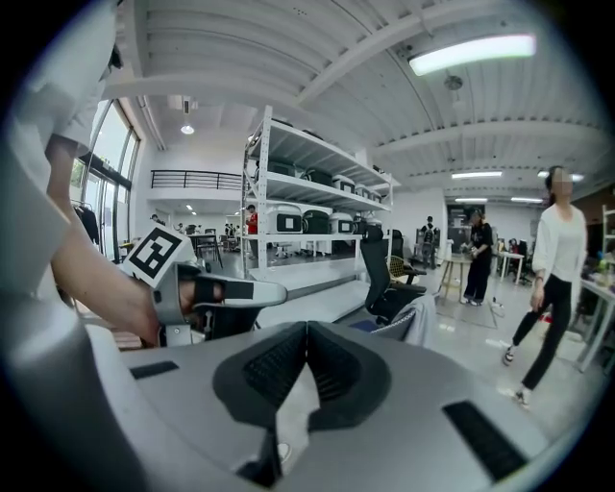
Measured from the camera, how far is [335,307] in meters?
1.654

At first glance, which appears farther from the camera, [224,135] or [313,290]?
[224,135]

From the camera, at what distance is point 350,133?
2.223 metres

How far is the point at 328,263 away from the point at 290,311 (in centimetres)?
73.6

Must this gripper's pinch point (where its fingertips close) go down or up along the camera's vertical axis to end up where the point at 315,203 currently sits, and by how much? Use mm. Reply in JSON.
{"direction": "up", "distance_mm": 616}

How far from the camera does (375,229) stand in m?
1.318

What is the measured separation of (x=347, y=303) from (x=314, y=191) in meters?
1.380

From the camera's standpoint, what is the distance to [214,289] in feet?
0.451

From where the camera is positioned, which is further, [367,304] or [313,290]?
[313,290]

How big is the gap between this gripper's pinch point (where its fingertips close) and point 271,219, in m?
1.102

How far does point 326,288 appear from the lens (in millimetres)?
2198

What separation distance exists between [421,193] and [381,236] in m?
4.697

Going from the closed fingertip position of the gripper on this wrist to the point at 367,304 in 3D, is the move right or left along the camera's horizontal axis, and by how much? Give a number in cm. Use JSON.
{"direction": "right", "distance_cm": 55.1}

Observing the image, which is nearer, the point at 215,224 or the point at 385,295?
the point at 385,295

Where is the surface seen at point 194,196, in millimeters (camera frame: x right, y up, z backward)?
(-4805, 2115, -5003)

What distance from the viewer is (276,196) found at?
149.0 centimetres

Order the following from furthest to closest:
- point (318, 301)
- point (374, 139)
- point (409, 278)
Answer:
point (374, 139) → point (318, 301) → point (409, 278)

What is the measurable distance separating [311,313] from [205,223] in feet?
23.771

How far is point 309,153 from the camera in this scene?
52.04 inches

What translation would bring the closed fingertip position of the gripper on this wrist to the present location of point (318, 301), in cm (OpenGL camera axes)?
(13.4, -65.2, -169.0)

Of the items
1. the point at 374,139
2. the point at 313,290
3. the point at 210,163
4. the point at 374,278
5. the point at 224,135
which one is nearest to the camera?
the point at 374,278

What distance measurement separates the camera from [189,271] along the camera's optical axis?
129 mm

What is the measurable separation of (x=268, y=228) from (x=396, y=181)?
4427 millimetres

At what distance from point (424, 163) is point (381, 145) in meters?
1.432

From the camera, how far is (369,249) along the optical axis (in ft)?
4.025

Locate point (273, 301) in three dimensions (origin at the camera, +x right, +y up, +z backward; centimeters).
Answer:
(-4.1, -6.4, -16.0)

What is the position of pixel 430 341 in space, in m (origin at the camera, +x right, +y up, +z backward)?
(0.417, -0.327, -0.356)
